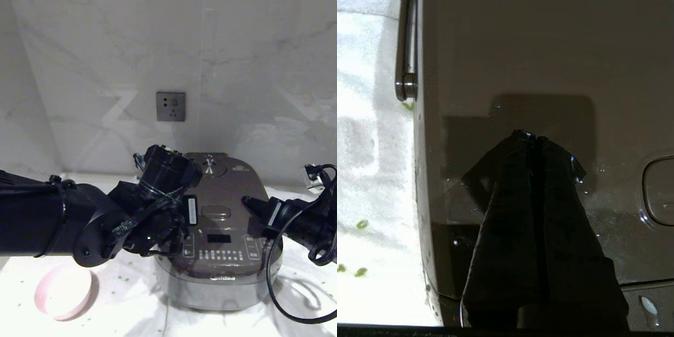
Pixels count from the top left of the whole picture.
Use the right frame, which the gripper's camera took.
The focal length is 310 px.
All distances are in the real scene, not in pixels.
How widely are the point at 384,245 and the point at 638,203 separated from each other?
23.2 cm

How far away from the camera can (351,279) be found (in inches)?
11.12

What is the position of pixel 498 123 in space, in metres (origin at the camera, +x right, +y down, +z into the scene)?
(-0.004, -0.025, 0.172)

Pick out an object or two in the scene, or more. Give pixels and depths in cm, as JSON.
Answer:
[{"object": "cloth", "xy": [341, 141], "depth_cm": 30.6}, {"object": "lid", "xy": [622, 84], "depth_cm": 19.8}]

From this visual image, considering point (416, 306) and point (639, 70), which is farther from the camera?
point (416, 306)

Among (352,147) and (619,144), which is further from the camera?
(352,147)

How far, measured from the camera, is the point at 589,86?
0.637 feet

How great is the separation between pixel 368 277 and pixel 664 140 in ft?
0.908

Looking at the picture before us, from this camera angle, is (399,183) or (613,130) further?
(399,183)

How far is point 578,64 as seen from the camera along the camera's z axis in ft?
0.644

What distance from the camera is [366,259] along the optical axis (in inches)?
11.36

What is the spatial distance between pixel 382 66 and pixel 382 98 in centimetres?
3.6

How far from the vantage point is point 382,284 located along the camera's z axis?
0.941 ft

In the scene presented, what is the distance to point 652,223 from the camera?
18.4 centimetres

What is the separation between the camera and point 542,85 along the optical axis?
0.616 ft

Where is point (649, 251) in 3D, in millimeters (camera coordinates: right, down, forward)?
(84, 49, 179)

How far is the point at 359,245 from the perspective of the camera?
11.42 inches

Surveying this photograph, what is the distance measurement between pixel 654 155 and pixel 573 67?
0.075 meters
